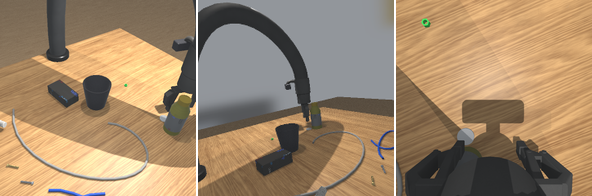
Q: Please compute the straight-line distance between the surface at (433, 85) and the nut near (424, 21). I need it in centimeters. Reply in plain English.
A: The 3D distance between the surface at (433, 85) and the nut near (424, 21) comes to 9.2 cm.
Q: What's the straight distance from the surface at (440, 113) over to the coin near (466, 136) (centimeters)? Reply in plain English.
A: The direct distance between the surface at (440, 113) and the coin near (466, 136) works out to 5.2 cm.
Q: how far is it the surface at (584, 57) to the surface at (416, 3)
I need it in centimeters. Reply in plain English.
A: Straight-line distance, the surface at (584, 57) to the surface at (416, 3): 26.3 cm.
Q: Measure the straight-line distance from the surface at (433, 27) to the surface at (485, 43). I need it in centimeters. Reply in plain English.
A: Measured in 3D, the distance from the surface at (433, 27) to the surface at (485, 43) is 7.9 cm.
